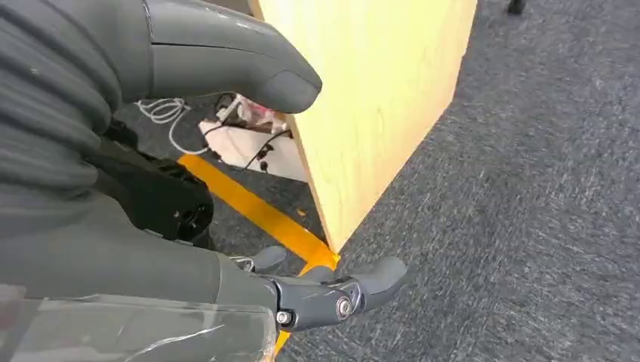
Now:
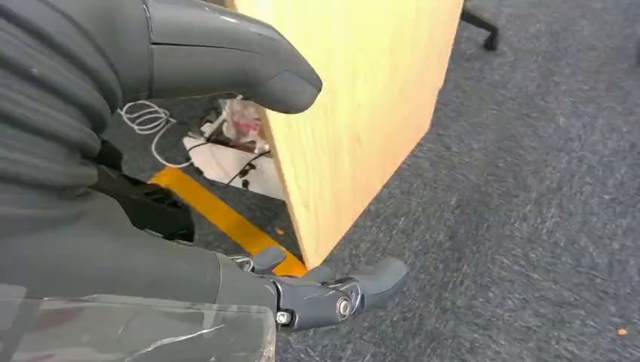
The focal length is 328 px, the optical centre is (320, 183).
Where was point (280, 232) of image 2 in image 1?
[301, 214]
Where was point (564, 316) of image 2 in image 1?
[609, 290]
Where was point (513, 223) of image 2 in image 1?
[548, 194]
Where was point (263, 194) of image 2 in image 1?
[282, 177]
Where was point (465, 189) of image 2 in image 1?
[494, 161]
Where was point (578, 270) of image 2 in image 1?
[623, 241]
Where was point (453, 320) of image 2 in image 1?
[486, 297]
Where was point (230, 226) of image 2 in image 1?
[250, 210]
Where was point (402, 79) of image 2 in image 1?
[423, 43]
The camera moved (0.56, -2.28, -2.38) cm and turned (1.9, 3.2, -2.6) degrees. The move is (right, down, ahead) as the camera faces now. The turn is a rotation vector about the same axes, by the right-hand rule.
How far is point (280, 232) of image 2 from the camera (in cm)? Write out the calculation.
In image 1: (301, 214)
Lens distortion: small
Corrected for the turn = (301, 214) rotated by (-1.9, -3.2, 2.6) degrees = (281, 224)
Shift in y = 224 - 232 = -8 px, too small to triangulate
Estimated depth ~ 76.5 cm
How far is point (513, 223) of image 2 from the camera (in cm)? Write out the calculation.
In image 1: (548, 194)
Lens distortion: small
Corrected for the turn = (548, 194) rotated by (-1.9, -3.2, 2.6) degrees = (521, 214)
Shift in y = 214 - 223 = -9 px, too small to triangulate
Estimated depth ~ 73.5 cm
